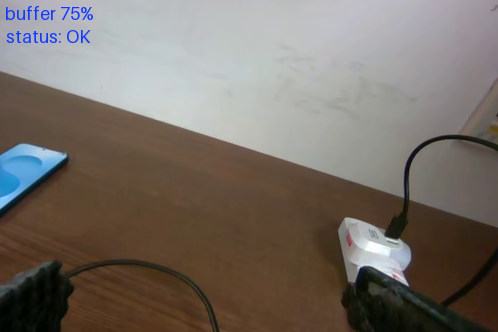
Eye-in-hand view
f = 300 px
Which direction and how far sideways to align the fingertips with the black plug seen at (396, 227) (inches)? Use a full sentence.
The side offset from the fingertips to the black plug seen at (396, 227) works out to 8.4 inches to the right.
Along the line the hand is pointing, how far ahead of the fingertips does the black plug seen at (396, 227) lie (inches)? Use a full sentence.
In the pointing direction, the distance still to close between the jaws and the black plug seen at (396, 227) is 8.6 inches.
